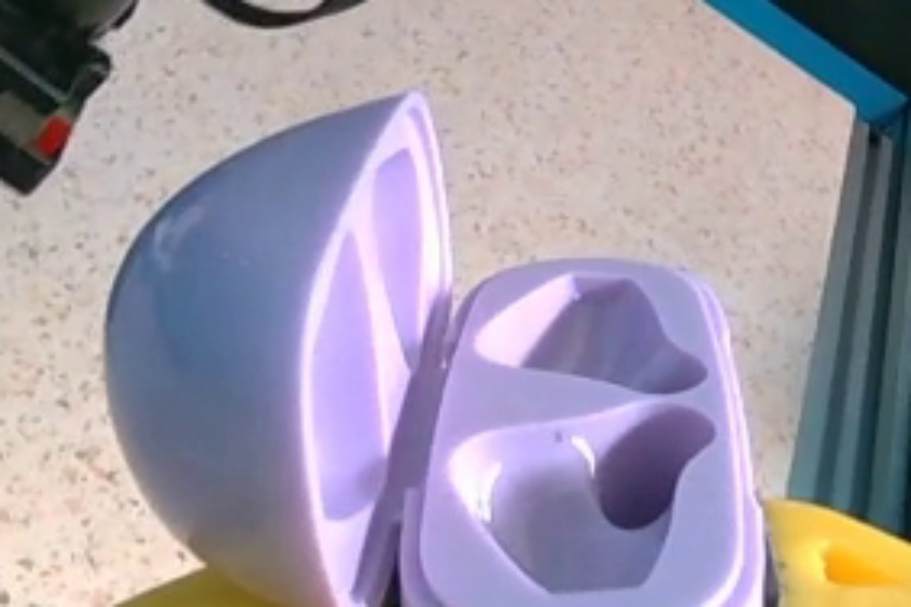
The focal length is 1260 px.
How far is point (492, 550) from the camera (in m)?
0.066
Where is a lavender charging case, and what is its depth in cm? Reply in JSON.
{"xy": [531, 460], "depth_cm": 7.5}
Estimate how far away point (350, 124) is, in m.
0.081
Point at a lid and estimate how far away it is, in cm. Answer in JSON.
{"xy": [282, 298], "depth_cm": 6.3}
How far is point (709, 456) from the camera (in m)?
0.074
